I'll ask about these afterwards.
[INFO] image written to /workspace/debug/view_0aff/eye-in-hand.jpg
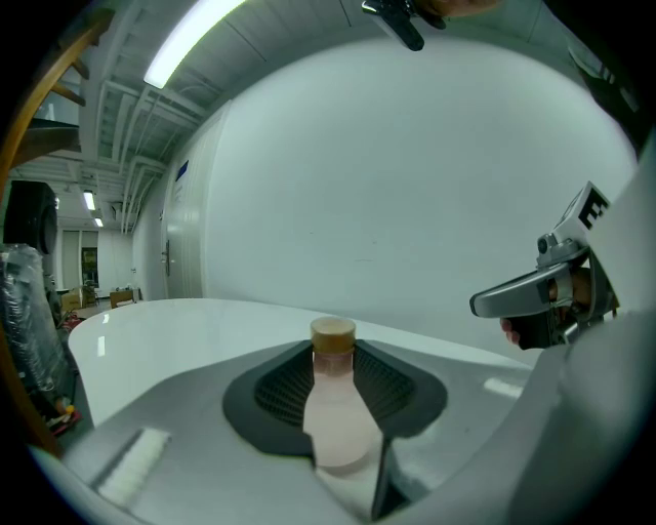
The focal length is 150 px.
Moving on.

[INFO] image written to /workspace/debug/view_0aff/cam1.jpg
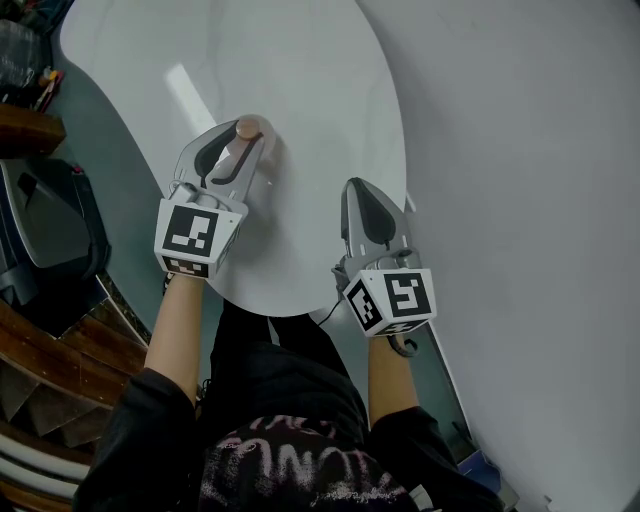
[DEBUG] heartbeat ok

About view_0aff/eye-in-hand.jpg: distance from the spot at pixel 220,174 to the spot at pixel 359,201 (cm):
76
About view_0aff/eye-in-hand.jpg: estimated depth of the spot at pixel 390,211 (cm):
39
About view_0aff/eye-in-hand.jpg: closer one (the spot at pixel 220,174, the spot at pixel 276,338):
spot at pixel 276,338
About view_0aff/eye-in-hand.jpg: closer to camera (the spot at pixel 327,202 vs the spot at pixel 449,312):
spot at pixel 449,312
